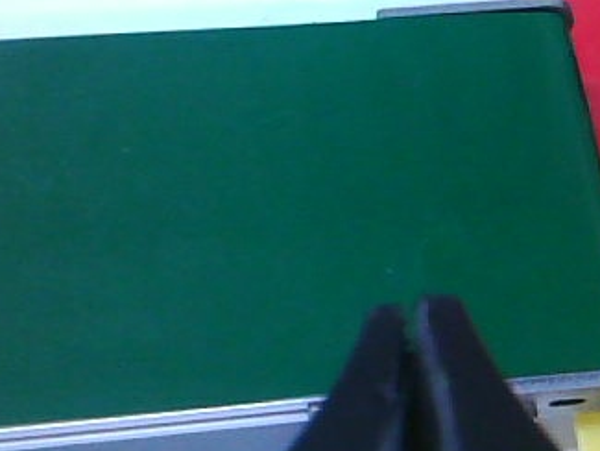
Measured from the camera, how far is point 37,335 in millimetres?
303

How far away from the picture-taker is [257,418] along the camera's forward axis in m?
0.290

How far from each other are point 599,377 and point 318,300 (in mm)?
92

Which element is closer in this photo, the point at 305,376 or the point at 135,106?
the point at 305,376

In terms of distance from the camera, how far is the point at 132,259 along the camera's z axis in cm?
31.3

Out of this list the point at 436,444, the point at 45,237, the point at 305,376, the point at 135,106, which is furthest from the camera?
the point at 135,106

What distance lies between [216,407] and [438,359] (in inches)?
7.91

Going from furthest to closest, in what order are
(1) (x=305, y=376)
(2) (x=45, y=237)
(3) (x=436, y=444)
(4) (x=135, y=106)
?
(4) (x=135, y=106) → (2) (x=45, y=237) → (1) (x=305, y=376) → (3) (x=436, y=444)

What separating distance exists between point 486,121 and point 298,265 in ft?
0.289

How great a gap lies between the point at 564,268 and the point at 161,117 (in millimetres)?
153

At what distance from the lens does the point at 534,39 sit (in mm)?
343

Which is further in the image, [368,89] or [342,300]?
[368,89]

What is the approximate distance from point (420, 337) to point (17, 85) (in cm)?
28.0

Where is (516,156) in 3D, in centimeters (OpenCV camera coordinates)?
(7.7, -2.4, 32.0)

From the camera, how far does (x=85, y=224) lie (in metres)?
0.320

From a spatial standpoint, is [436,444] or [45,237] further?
[45,237]

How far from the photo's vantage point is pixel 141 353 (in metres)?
0.298

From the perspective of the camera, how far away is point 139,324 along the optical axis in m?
0.302

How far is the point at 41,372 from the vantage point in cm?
29.8

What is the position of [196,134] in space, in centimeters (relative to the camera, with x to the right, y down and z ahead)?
(-3.7, -3.3, 33.4)

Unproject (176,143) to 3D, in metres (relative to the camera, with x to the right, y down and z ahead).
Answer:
(-0.044, -0.030, 0.333)

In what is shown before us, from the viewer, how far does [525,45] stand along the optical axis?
0.342 m

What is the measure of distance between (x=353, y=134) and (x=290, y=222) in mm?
42
